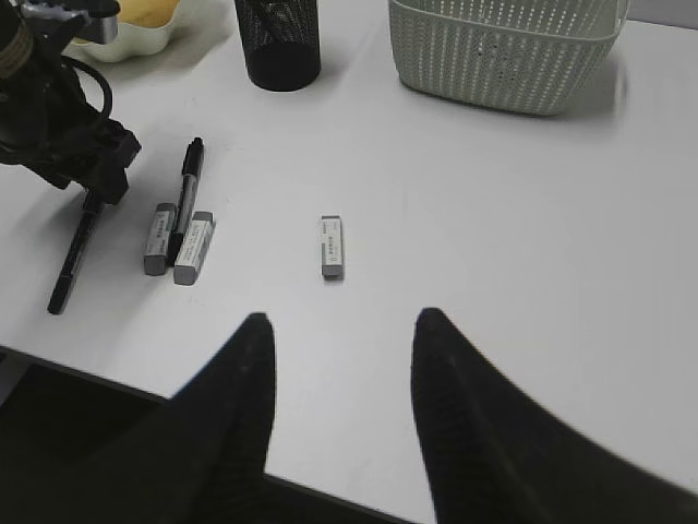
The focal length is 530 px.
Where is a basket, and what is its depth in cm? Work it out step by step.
Position in the image: (509, 55)
Endpoints: (394, 57), (605, 57)
Size in the image = 605 - 394 = 211 px
Physical size ≈ 17.4 cm
Distance from the camera = focal length * physical size / size in the image = 530 * 17.4 / 211 = 43.7 cm
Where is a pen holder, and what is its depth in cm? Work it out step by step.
Position in the image: (279, 33)
Endpoints: (243, 46), (318, 42)
Size in the image = sqrt((318 - 243)^2 + (46 - 42)^2) = 75 px
Physical size ≈ 6.8 cm
Distance from the camera = focal length * physical size / size in the image = 530 * 6.8 / 75 = 48.1 cm
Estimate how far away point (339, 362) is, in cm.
34.3
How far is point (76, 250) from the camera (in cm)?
39.1
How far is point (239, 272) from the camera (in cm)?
38.6
